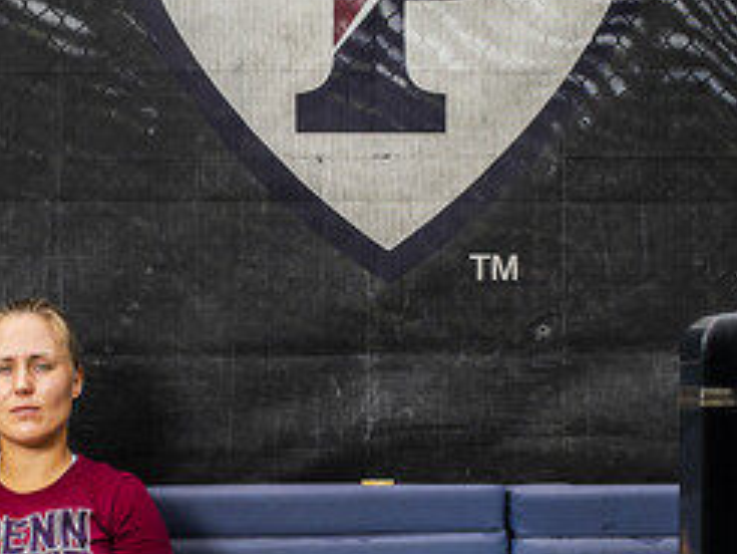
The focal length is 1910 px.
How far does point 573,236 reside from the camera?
3.26 metres

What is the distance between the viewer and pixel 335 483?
10.6 feet

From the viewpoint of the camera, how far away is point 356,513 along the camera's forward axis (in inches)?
124

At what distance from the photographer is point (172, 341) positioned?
321cm

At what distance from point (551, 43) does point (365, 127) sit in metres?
0.35

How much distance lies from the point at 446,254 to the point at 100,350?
60cm

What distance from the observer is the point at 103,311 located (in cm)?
320

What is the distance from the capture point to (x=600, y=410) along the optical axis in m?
3.25

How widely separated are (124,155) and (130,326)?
0.29 m

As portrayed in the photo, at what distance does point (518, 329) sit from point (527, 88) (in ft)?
1.34

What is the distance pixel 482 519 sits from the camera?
10.3 feet

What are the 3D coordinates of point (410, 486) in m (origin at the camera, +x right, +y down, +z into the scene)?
(0.07, 0.35, 3.18)

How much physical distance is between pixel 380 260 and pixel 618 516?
0.58m

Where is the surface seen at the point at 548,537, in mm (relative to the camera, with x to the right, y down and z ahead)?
(299, 430, 3157)

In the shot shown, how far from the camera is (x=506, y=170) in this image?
3251mm

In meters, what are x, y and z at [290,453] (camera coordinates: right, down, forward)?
(-0.13, 0.30, 3.22)

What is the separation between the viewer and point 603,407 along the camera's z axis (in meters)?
3.25

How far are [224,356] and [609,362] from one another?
0.65m
